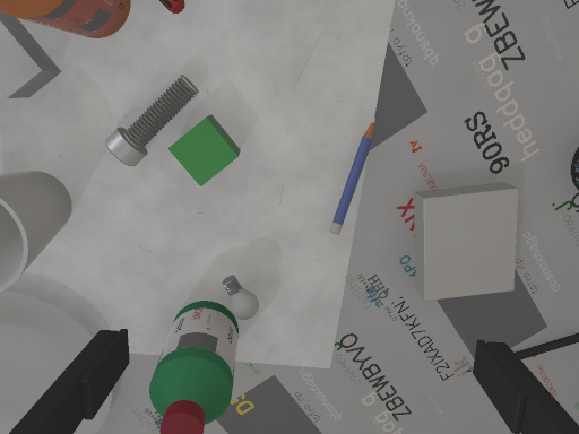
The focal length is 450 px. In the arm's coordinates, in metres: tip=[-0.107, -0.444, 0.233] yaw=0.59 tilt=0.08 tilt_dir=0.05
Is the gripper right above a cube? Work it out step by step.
Cube: at (205, 150)
Spot straight below the gripper: (274, 161)
Offset right in the image ≈ -0.055 m
Offset up in the image ≈ 0.014 m
Image right, in the arm's axes = (cos(yaw), sin(yaw)) = (cos(0.59), sin(0.59)) = (0.831, 0.556)
Image up, in the arm's axes = (-sin(yaw), cos(yaw)) = (-0.556, 0.831)
Move = offset right · image right + offset up · image up = -0.055 · (0.831, 0.556) + 0.014 · (-0.556, 0.831) = (-0.053, -0.019) m
Target = tip + move = (-0.107, -0.444) + (-0.053, -0.019) = (-0.160, -0.463) m
Length of the move = √((-0.053)² + (-0.019)²) = 0.056 m
Lined up (within 0.02 m)? 0.056 ≥ 0.02, so no
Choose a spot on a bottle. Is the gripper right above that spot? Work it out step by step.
Bottle: at (196, 369)
Spot straight below the gripper: (274, 161)
Offset right in the image ≈ -0.059 m
Offset up in the image ≈ -0.142 m
Image right, in the arm's axes = (cos(yaw), sin(yaw)) = (cos(0.59), sin(0.59)) = (0.831, 0.556)
Image up, in the arm's axes = (-sin(yaw), cos(yaw)) = (-0.556, 0.831)
Move = offset right · image right + offset up · image up = -0.059 · (0.831, 0.556) + (-0.142) · (-0.556, 0.831) = (0.030, -0.151) m
Target = tip + move = (-0.107, -0.444) + (0.030, -0.151) = (-0.077, -0.595) m
Length of the move = √(0.030² + (-0.151)²) = 0.154 m
Lined up (within 0.02 m)? 0.154 ≥ 0.02, so no
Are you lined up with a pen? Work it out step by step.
Pen: at (353, 180)
Spot straight below the gripper: (274, 161)
Offset right in the image ≈ 0.071 m
Offset up in the image ≈ -0.015 m
Image right, in the arm's axes = (cos(yaw), sin(yaw)) = (cos(0.59), sin(0.59)) = (0.831, 0.556)
Image up, in the arm's axes = (-sin(yaw), cos(yaw)) = (-0.556, 0.831)
Move = offset right · image right + offset up · image up = 0.071 · (0.831, 0.556) + (-0.015) · (-0.556, 0.831) = (0.067, 0.027) m
Target = tip + move = (-0.107, -0.444) + (0.067, 0.027) = (-0.040, -0.417) m
Length of the move = √(0.067² + 0.027²) = 0.072 m
Lined up (within 0.02 m)? 0.072 ≥ 0.02, so no
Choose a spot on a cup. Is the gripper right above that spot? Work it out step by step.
Cup: at (34, 217)
Spot straight below the gripper: (274, 161)
Offset right in the image ≈ -0.171 m
Offset up in the image ≈ -0.029 m
Image right, in the arm's axes = (cos(yaw), sin(yaw)) = (cos(0.59), sin(0.59)) = (0.831, 0.556)
Image up, in the arm's axes = (-sin(yaw), cos(yaw)) = (-0.556, 0.831)
Move = offset right · image right + offset up · image up = -0.171 · (0.831, 0.556) + (-0.029) · (-0.556, 0.831) = (-0.126, -0.119) m
Target = tip + move = (-0.107, -0.444) + (-0.126, -0.119) = (-0.233, -0.563) m
Length of the move = √((-0.126)² + (-0.119)²) = 0.173 m
Lined up (within 0.02 m)? 0.173 ≥ 0.02, so no
